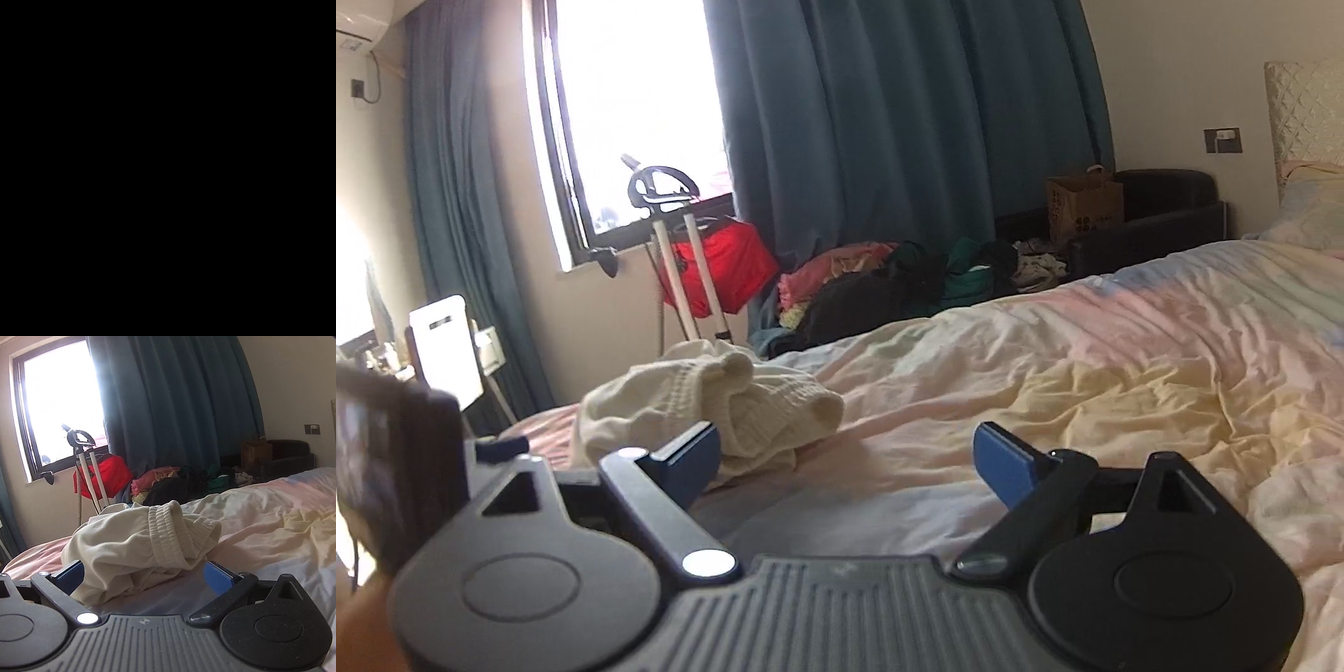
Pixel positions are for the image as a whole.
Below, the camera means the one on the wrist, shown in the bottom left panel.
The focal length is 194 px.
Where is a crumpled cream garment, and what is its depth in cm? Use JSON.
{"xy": [141, 543], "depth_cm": 29.8}
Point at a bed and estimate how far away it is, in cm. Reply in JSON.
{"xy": [272, 522], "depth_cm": 44.2}
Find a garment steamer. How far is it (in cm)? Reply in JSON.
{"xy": [86, 472], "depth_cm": 107.0}
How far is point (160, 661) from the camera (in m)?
0.042
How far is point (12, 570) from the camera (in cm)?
47.3
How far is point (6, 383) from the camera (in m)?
1.203
